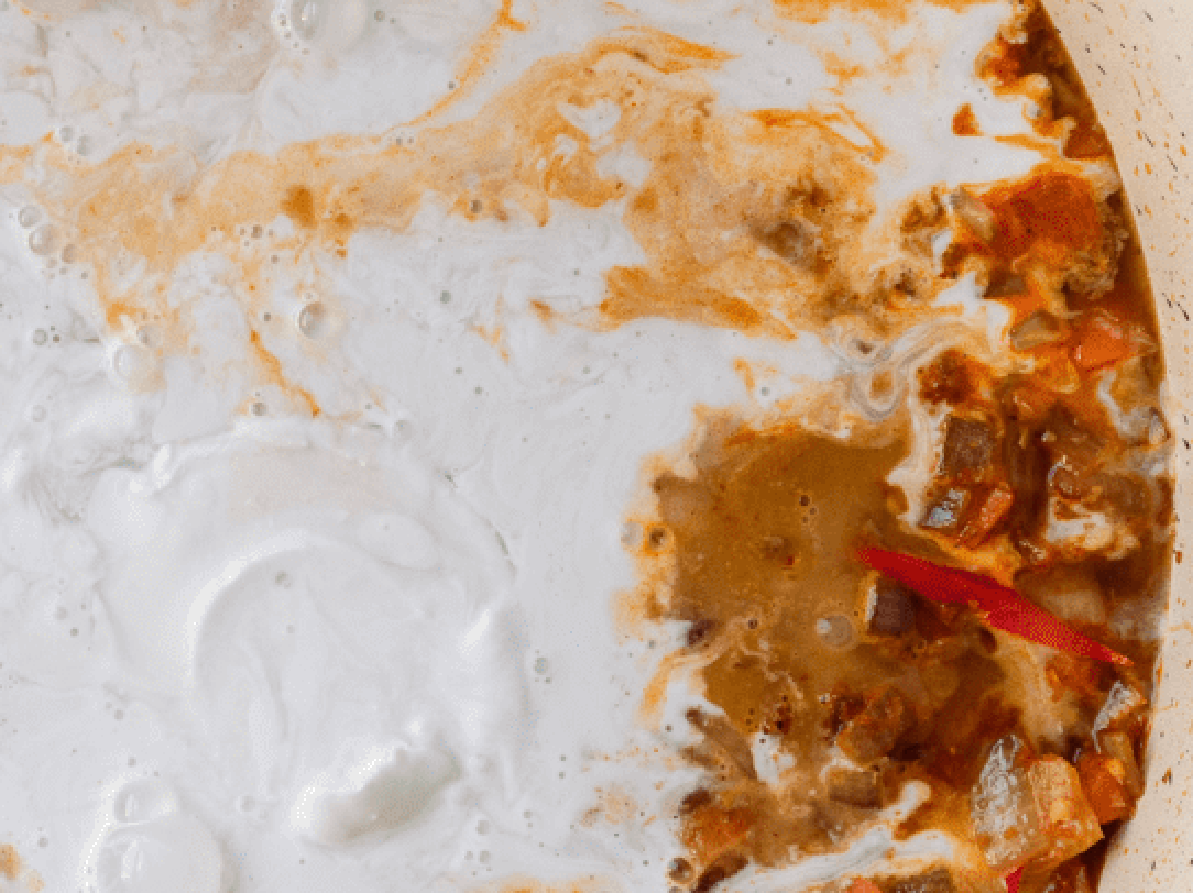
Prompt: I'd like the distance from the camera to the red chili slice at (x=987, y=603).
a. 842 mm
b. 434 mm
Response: b. 434 mm

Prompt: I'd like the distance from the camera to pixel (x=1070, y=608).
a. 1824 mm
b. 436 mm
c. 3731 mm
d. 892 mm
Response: b. 436 mm

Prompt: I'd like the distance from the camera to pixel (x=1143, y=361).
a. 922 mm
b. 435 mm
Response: b. 435 mm

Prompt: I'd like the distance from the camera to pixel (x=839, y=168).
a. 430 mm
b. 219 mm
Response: a. 430 mm

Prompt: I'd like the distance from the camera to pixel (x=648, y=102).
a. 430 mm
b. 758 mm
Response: a. 430 mm

